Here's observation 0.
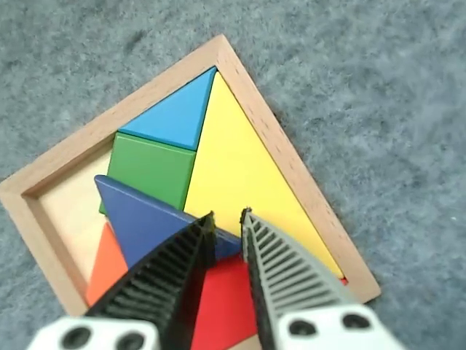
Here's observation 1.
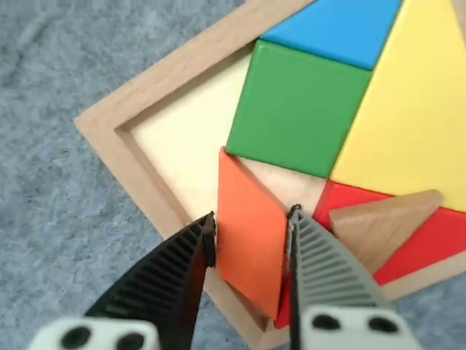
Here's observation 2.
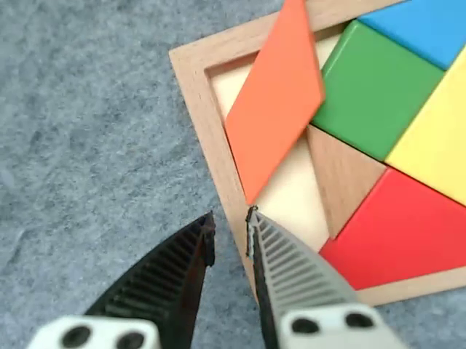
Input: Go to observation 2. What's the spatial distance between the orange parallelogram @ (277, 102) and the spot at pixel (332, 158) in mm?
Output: 32 mm
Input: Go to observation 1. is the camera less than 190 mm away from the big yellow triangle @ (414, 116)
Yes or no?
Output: yes
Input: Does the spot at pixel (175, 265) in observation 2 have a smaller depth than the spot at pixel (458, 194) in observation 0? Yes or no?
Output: yes
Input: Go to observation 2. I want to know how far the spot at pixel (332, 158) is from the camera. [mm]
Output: 120 mm
